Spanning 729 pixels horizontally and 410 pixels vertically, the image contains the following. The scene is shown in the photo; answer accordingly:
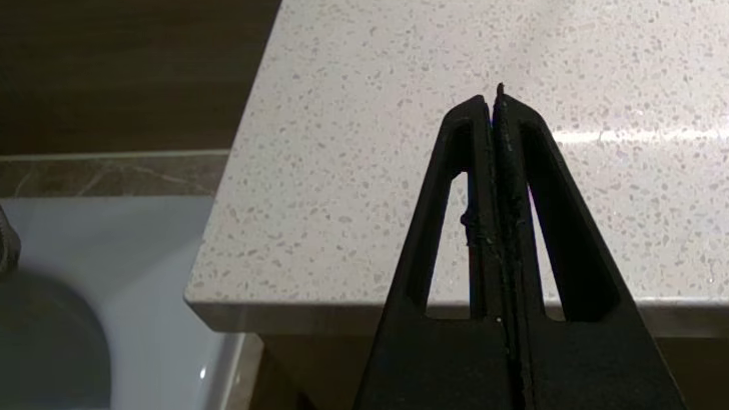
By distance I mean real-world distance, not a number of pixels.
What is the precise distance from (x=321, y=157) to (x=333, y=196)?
28mm

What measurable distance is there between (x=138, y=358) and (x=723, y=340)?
464 millimetres

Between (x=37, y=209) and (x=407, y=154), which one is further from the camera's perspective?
(x=37, y=209)

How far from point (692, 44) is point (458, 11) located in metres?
0.148

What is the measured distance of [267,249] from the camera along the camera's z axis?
1.121 feet

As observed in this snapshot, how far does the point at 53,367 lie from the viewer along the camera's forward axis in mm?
916

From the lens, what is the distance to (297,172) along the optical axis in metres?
0.366

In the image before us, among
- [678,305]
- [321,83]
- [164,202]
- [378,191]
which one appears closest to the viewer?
[678,305]

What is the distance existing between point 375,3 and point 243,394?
346mm

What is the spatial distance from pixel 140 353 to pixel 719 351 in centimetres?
46.0

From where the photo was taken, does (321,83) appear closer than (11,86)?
Yes

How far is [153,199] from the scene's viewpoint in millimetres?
688

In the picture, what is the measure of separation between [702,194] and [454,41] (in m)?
0.177

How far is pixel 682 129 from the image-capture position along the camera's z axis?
0.328m

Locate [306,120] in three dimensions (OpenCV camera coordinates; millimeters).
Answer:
(-32, -50, 386)

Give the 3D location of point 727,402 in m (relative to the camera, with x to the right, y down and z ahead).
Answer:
(0.218, 0.119, 0.377)

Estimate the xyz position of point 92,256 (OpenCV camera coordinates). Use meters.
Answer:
(-0.258, 0.048, 0.664)

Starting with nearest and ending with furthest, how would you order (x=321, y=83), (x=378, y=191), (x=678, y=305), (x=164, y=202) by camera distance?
(x=678, y=305) < (x=378, y=191) < (x=321, y=83) < (x=164, y=202)

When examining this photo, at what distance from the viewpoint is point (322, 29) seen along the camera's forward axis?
431 millimetres

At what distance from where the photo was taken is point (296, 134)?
381 millimetres

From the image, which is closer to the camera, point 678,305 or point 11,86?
point 678,305

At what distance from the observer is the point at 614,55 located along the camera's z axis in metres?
0.368

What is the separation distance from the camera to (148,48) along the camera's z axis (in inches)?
24.44
